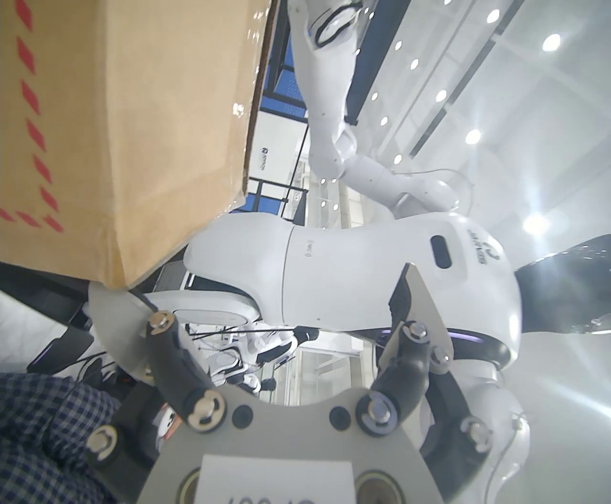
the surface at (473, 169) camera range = 4.233 m
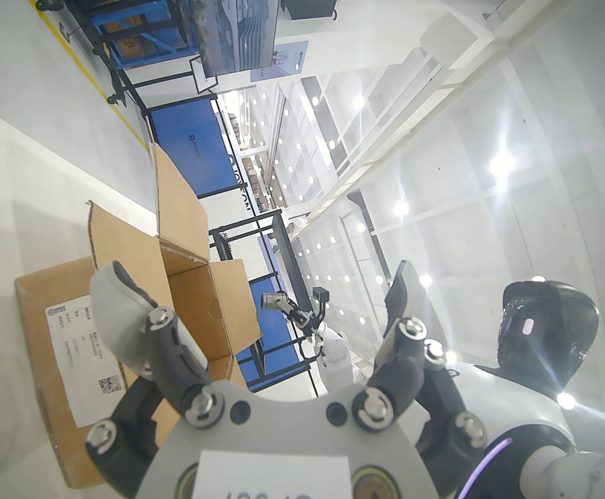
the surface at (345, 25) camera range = 2.808 m
